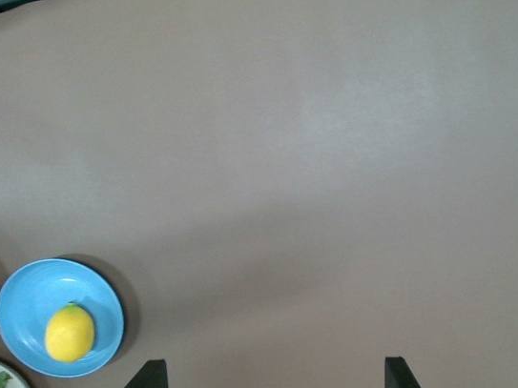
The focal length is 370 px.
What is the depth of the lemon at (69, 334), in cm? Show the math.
Physical size: about 7.5 cm
Edges: (52, 317), (87, 352)
Size in the image = sqrt((87 - 52)^2 + (352 - 317)^2) = 49 px
Distance from the camera = focal length * physical size / size in the image = 370 * 7.5 / 49 = 56.6 cm
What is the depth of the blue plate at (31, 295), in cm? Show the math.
Physical size: about 19.7 cm
Edges: (60, 258), (60, 377)
Size in the image = 377 - 258 = 119 px
Distance from the camera = focal length * physical size / size in the image = 370 * 19.7 / 119 = 61.3 cm
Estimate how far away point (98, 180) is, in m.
0.57
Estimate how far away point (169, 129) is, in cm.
55.3
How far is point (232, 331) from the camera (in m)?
0.60
